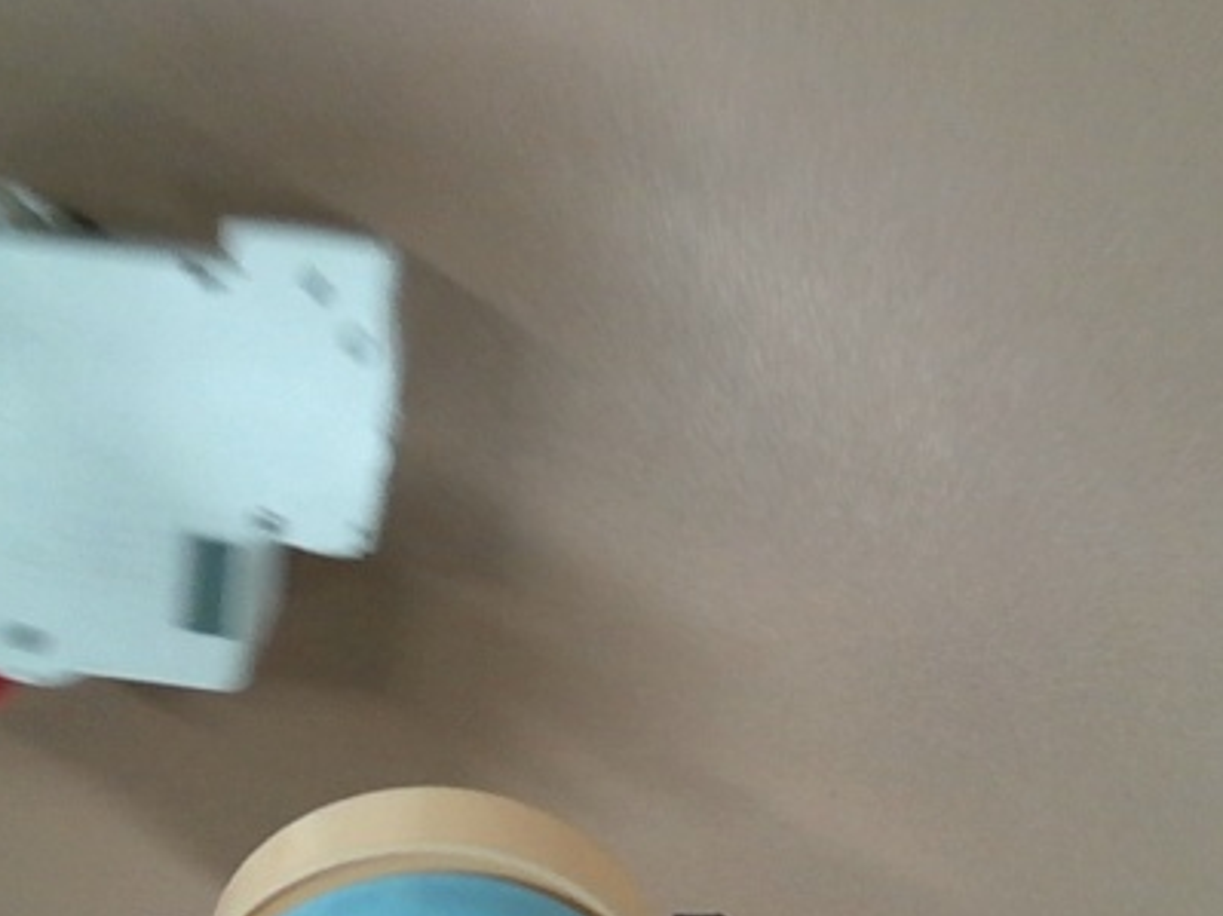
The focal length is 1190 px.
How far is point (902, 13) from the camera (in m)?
0.184
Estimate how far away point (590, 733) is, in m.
0.214
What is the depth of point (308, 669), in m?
0.209
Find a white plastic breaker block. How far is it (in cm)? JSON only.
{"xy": [102, 454], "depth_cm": 16.3}
